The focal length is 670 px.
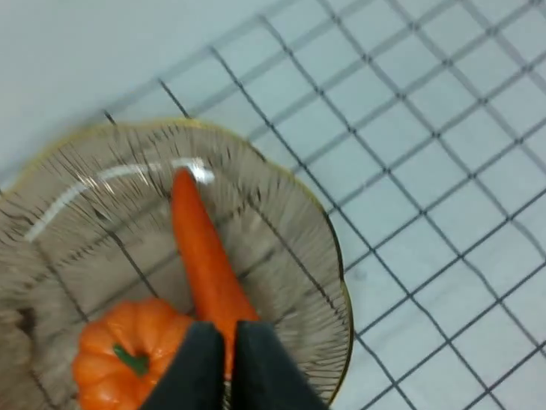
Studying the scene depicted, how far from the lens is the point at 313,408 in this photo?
0.086 meters

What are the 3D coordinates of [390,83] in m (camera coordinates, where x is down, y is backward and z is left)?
(-0.092, -0.520, -0.088)

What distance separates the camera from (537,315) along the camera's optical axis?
475 mm

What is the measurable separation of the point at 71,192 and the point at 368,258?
0.206 m

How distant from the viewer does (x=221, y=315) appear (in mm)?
403

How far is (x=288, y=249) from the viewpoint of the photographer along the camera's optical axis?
453 millimetres

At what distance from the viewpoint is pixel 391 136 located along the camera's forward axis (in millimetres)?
506

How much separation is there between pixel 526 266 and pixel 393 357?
117mm

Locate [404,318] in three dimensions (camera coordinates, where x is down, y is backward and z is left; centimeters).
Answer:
(7.6, -46.2, -8.7)

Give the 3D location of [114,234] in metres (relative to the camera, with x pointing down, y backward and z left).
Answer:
(0.020, -0.451, 0.107)

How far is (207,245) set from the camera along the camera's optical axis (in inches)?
16.94

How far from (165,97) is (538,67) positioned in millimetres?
287

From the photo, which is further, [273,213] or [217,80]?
[217,80]

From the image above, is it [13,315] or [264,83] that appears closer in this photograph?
[13,315]

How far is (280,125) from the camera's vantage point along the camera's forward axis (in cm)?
49.7

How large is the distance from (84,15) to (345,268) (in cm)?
23.6

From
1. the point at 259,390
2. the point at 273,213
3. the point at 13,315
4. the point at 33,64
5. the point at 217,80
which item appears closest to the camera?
the point at 259,390

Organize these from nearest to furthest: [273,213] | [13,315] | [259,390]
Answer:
[259,390]
[13,315]
[273,213]

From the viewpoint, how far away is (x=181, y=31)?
1.526ft

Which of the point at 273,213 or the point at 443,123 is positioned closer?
the point at 273,213

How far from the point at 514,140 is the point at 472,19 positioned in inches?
4.13

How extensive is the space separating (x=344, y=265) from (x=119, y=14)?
221 millimetres

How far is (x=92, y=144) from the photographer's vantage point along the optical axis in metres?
0.431
